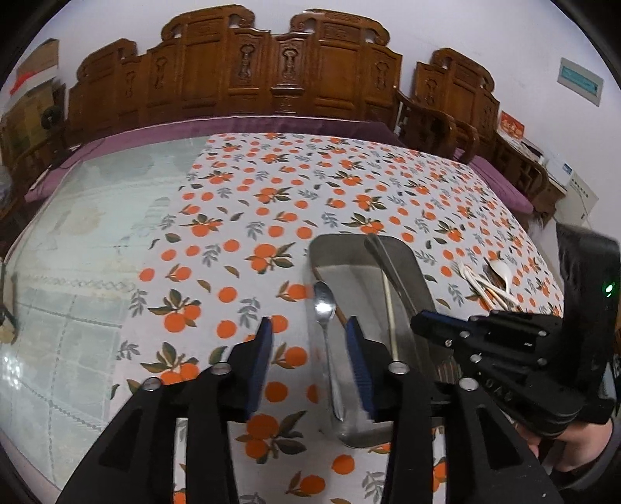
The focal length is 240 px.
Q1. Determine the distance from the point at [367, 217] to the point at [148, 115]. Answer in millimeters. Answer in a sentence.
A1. A string stretched from the point at [367, 217] to the point at [148, 115] would measure 1352 millimetres.

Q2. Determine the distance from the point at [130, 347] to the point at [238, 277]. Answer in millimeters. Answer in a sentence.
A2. A string stretched from the point at [130, 347] to the point at [238, 277] would measure 156 millimetres.

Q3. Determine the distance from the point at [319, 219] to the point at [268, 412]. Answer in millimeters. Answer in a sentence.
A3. A string stretched from the point at [319, 219] to the point at [268, 412] would measure 270 millimetres.

